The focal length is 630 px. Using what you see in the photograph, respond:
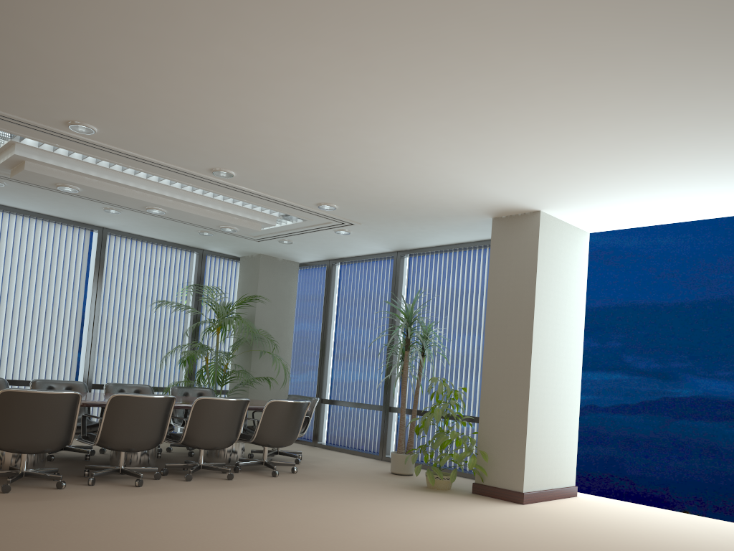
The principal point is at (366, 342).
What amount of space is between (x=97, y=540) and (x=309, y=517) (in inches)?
65.5

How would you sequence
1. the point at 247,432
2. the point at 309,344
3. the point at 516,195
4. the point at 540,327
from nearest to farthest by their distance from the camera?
the point at 516,195 < the point at 540,327 < the point at 247,432 < the point at 309,344

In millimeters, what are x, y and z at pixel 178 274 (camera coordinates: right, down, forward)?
(-3020, -1096, 10144)

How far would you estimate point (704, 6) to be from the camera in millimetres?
3012

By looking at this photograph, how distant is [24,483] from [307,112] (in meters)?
4.02

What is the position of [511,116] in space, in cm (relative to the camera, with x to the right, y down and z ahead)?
(100, -157, 439)

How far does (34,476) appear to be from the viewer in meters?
5.49

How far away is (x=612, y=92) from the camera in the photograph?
155 inches

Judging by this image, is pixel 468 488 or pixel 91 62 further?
pixel 468 488

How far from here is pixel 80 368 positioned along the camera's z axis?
9082 mm

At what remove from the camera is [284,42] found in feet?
11.9

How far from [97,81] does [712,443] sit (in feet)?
101

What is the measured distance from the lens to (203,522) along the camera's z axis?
468 centimetres

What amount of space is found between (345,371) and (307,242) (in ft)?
6.97

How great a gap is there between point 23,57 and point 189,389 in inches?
204

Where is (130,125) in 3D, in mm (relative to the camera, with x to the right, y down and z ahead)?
(-1911, -1753, 5114)

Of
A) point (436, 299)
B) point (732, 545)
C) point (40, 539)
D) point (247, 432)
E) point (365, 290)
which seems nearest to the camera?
point (40, 539)

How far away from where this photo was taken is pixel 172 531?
171 inches

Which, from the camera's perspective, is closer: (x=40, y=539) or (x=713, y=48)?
(x=713, y=48)

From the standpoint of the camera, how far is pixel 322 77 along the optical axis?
403 centimetres

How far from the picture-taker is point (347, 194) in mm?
6552

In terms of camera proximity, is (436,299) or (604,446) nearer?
(436,299)

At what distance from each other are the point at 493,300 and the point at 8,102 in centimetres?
482
